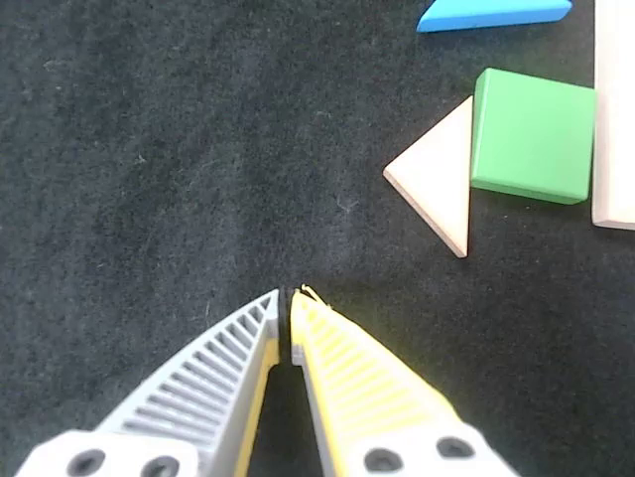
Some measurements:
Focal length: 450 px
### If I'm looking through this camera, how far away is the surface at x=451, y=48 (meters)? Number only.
0.14

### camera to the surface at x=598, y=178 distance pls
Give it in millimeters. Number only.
140

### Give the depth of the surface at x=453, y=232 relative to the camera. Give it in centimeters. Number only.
14

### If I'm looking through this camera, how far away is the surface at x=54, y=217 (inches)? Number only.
5

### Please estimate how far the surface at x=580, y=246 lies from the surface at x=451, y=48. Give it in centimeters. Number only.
7

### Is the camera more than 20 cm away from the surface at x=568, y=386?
no

